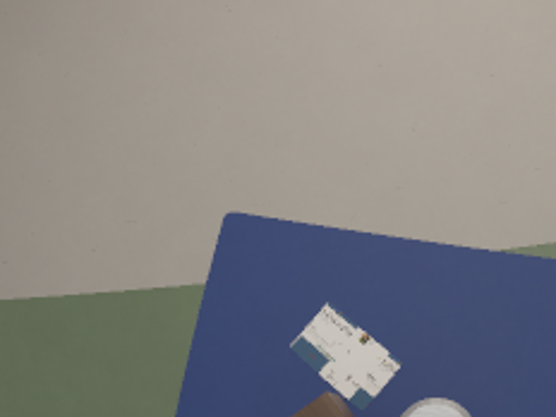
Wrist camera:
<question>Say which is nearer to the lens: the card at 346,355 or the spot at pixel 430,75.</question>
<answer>That would be the card at 346,355.</answer>
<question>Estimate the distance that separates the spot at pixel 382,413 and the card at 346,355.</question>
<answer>About 59 mm apart.</answer>
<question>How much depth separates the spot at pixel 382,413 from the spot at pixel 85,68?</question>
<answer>The gap is 1392 mm.</answer>
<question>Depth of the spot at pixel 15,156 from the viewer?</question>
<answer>The camera is 1867 mm from the spot at pixel 15,156.</answer>
